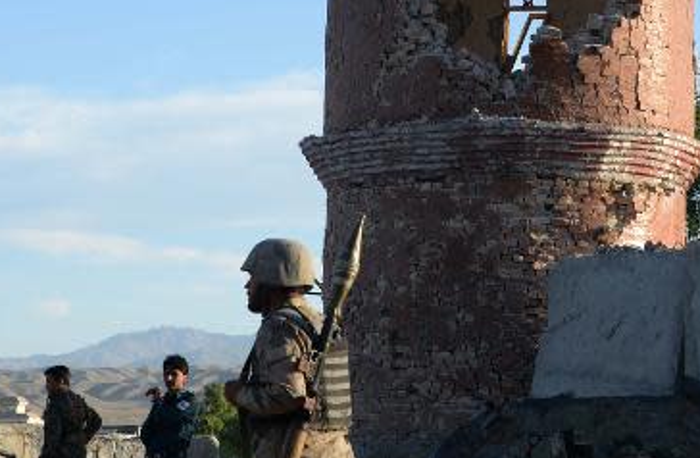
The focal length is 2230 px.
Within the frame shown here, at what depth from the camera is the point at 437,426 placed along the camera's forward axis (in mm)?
19936

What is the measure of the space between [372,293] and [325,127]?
1.78 m

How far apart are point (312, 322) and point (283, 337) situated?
189 mm

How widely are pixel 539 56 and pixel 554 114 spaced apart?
55cm

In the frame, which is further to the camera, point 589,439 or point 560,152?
point 560,152

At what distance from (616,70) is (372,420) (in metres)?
3.91

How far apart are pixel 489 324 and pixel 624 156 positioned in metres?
2.02

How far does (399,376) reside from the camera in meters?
20.3

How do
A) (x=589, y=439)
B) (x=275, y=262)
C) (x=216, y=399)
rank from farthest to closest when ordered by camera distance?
(x=216, y=399), (x=589, y=439), (x=275, y=262)

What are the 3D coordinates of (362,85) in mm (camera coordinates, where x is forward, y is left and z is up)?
(20807, -116, 1332)

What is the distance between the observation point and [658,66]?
68.4 feet

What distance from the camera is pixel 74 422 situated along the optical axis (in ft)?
53.8

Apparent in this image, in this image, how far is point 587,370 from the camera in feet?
58.8

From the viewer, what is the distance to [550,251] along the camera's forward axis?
65.7ft

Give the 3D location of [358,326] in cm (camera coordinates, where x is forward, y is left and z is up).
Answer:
(2072, -8, -90)

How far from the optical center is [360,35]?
20874 mm

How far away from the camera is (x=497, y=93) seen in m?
20.2

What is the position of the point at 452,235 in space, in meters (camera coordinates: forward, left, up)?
(20.11, -0.92, -0.06)

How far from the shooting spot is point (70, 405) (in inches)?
643

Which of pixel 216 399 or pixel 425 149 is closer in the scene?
pixel 425 149

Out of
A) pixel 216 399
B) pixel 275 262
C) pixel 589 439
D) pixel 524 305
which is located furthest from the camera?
pixel 216 399

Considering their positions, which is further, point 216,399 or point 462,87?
point 216,399

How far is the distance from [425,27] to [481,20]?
351 centimetres
